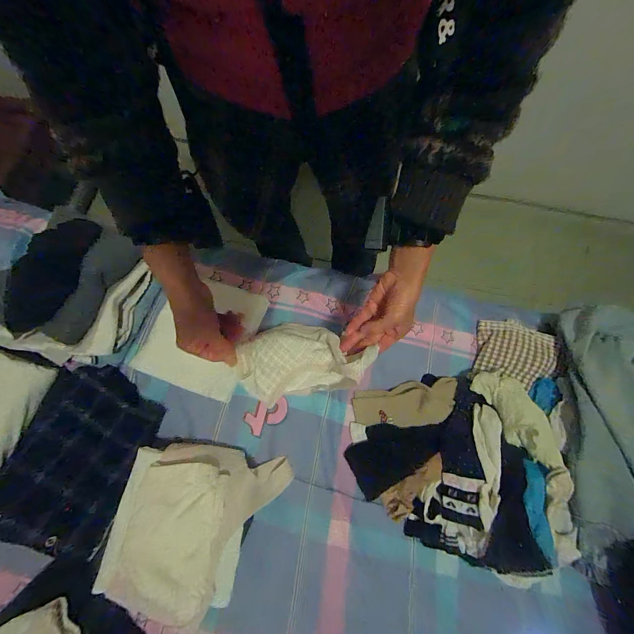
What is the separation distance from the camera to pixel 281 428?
0.569m

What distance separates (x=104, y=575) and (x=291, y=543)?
283 mm

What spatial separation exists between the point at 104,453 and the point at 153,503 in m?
0.141

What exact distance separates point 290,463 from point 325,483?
0.241 feet

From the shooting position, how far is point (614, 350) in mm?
537

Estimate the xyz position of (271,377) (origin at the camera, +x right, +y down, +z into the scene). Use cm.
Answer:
(-6.7, 9.0, 43.7)

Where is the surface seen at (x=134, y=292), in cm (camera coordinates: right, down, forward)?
(-35.1, -4.8, 56.2)

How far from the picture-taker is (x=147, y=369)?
22.75 inches

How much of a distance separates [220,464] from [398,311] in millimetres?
383

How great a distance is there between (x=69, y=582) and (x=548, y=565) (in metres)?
0.722

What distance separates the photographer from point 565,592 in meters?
0.509

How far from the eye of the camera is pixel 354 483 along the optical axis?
0.539 m

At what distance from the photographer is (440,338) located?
24.99 inches

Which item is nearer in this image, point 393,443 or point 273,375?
point 273,375

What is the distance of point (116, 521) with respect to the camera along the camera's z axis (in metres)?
0.450

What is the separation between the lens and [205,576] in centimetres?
41.3

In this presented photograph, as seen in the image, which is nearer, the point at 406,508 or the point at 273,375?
the point at 273,375

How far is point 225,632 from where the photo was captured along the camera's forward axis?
46.8 centimetres

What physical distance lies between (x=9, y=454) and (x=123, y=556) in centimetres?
26.2

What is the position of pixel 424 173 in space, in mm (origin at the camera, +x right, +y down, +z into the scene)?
(119, -158, 324)

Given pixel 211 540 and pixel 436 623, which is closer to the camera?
pixel 211 540
